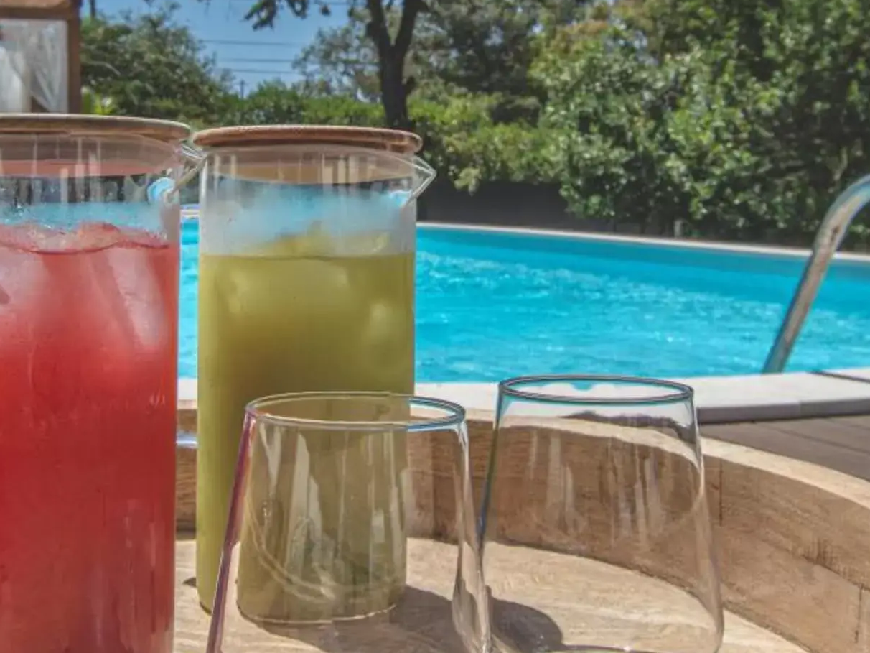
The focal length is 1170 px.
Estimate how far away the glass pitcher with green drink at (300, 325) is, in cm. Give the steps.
Edges: (207, 128), (207, 611)
Physical size ≈ 33.2 cm
Size in the image = 611 − 128 = 483 px
Depth = focal length × physical size / size in the image = 1170 × 33.2 / 483 = 80.4 cm
